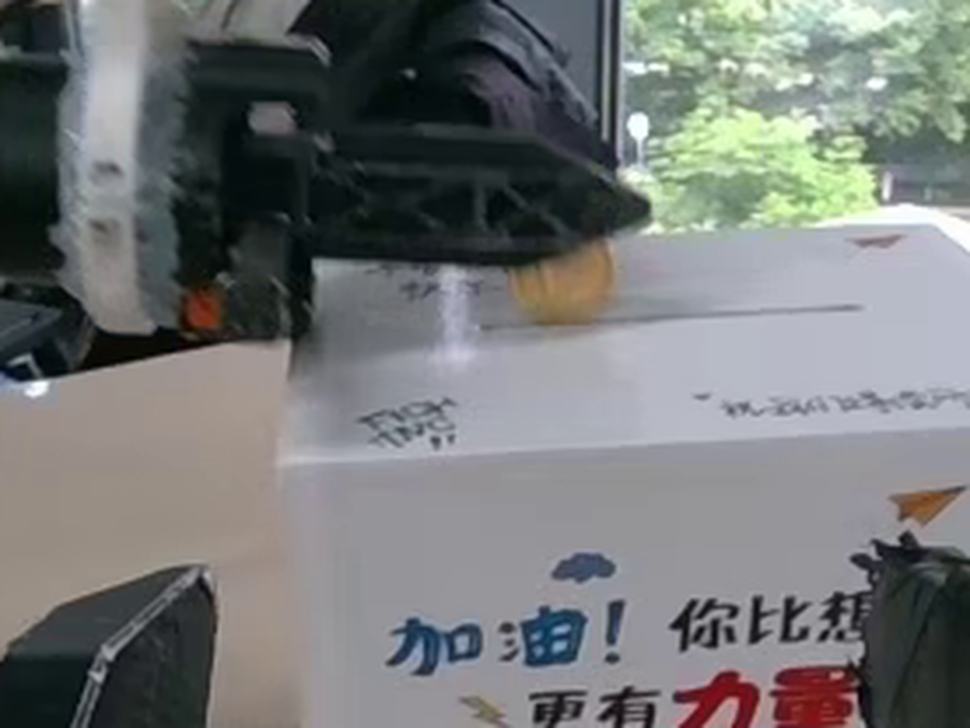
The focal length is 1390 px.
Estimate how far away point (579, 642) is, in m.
0.276
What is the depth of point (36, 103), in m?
0.282
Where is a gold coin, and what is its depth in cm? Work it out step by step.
Pixel: (558, 278)
Edge pixels: (520, 307), (613, 275)
Size in pixels = sqrt((613 - 520)**2 + (307 - 275)**2) = 98 px
True size ~ 2.1 cm
Depth = focal length * true size / size in pixels = 1390 * 2.1 / 98 = 29.8 cm
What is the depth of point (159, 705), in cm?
8.7
